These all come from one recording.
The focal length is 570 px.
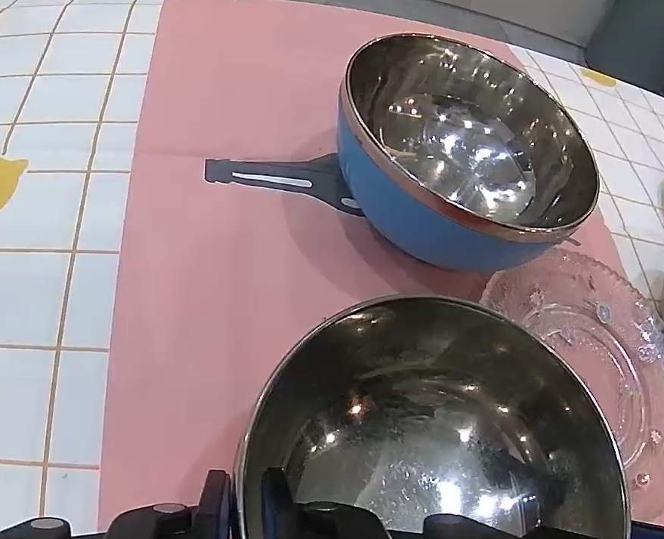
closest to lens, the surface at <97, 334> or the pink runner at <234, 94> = The surface at <97, 334>.
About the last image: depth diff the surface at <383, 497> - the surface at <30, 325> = -3 cm.
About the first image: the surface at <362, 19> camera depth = 42 cm.
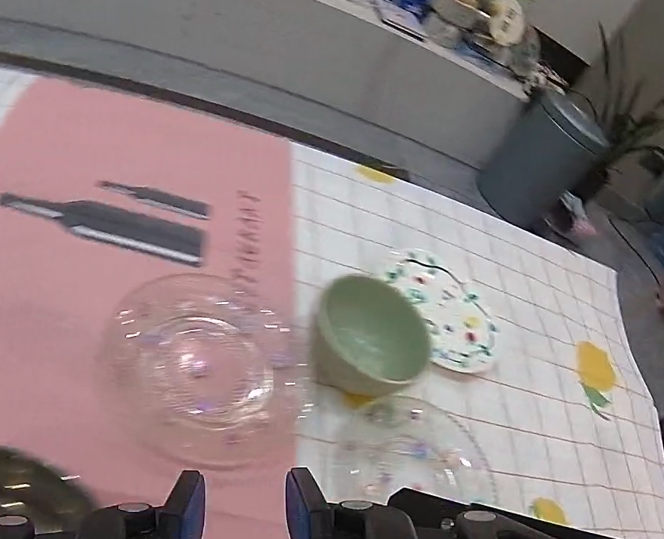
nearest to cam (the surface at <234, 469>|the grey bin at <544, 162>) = The surface at <234, 469>.
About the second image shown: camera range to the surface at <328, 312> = 43 cm.
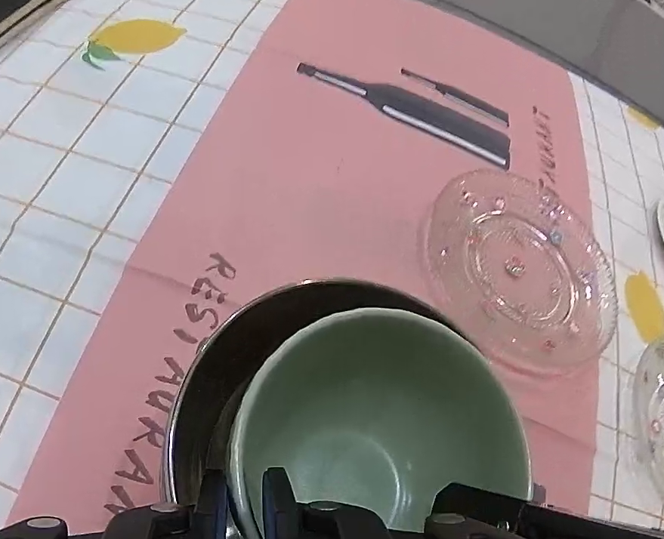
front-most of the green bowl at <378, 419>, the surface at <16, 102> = The green bowl at <378, 419>.
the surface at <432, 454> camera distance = 19 cm.
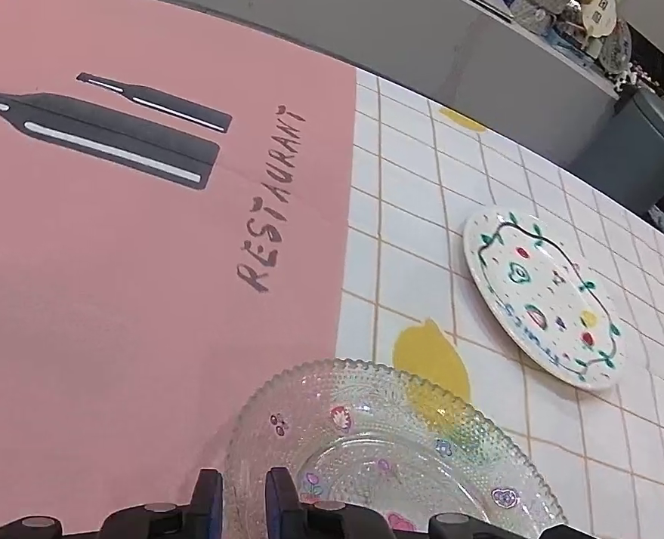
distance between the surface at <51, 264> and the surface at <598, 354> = 33 cm.
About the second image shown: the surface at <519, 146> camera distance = 163 cm.
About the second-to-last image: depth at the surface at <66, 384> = 24 cm.
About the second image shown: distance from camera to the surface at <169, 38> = 142 cm.
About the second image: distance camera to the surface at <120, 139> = 51 cm.
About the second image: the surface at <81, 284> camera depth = 38 cm.
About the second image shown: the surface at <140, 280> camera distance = 41 cm.
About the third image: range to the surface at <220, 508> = 11 cm.
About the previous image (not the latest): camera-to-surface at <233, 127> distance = 36 cm.
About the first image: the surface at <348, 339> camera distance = 17 cm.
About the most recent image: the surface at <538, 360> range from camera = 31 cm.
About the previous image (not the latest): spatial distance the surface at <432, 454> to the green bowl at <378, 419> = 2 cm.
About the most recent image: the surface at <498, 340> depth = 32 cm.
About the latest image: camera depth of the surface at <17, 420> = 17 cm.
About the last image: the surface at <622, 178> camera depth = 137 cm.
